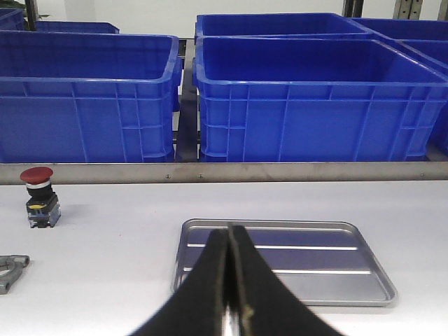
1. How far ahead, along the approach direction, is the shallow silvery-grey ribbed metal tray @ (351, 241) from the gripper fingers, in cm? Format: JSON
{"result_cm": 29.1}
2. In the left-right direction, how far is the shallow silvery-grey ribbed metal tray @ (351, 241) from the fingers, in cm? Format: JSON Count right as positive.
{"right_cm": 16.4}
